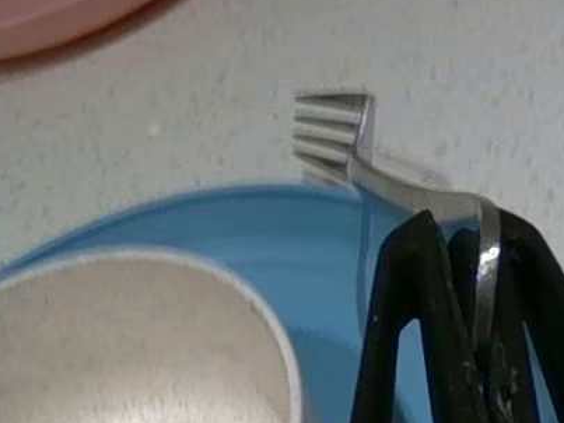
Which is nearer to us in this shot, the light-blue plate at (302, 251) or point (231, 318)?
point (231, 318)

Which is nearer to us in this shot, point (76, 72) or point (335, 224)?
point (335, 224)

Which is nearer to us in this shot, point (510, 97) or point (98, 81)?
point (510, 97)

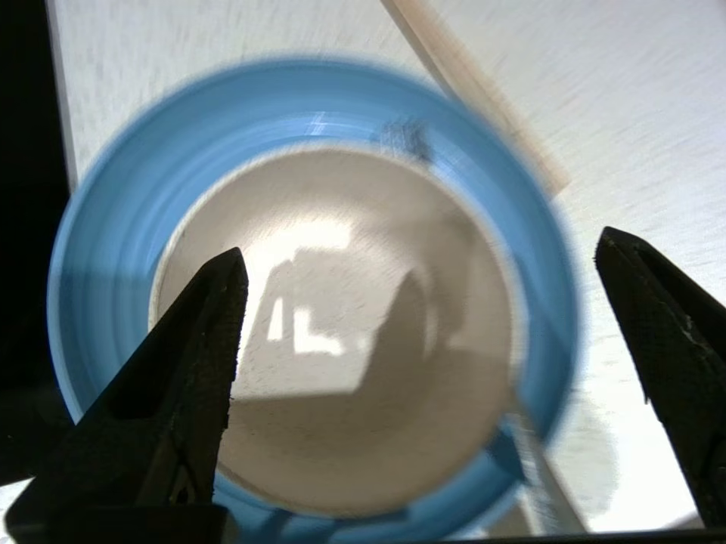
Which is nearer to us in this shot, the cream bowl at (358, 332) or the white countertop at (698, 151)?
cream bowl

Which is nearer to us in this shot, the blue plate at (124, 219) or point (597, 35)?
blue plate at (124, 219)

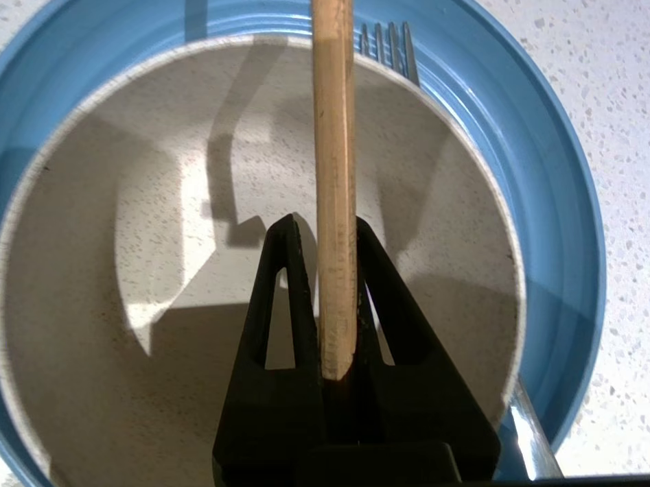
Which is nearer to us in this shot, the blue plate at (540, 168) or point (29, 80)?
point (29, 80)

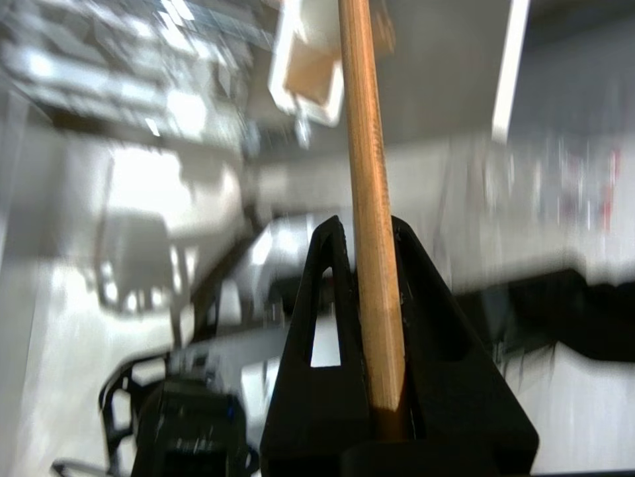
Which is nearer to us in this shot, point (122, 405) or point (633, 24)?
point (122, 405)

